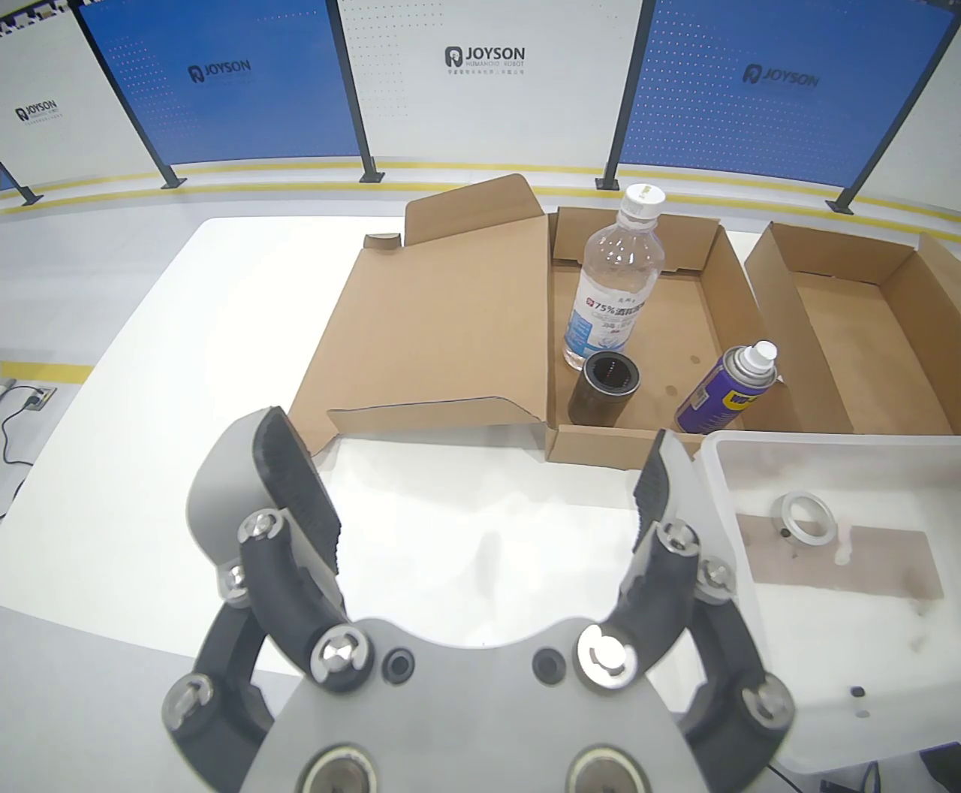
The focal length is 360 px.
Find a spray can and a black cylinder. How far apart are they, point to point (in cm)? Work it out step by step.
Spray can: at (742, 372), depth: about 27.9 cm
Black cylinder: at (609, 381), depth: about 33.4 cm
Gap in the image plane: about 8.7 cm
Depth gap = 33.4 - 27.9 = 5.5 cm
Straight-line distance = sqrt(gap in the image plane^2 + depth gap^2) = sqrt(8.7^2 + 5.5^2) = 10.3 cm
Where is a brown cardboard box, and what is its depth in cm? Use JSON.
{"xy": [862, 321], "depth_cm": 43.2}
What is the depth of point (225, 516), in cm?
9.1
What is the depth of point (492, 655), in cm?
6.0
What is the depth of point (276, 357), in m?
0.429
